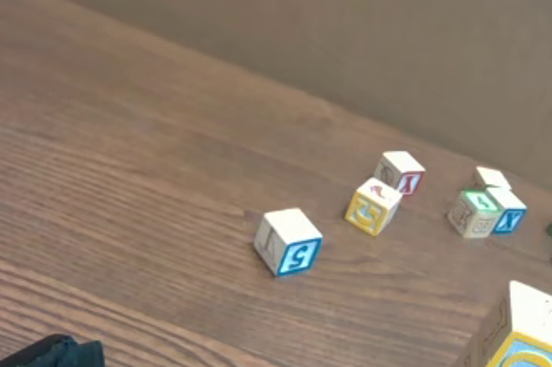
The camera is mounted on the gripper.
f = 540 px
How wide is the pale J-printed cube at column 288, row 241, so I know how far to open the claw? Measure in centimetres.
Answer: 4.0 centimeters
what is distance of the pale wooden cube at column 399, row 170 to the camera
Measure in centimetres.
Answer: 47.6 centimeters
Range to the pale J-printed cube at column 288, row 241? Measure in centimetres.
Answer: 33.8 centimeters
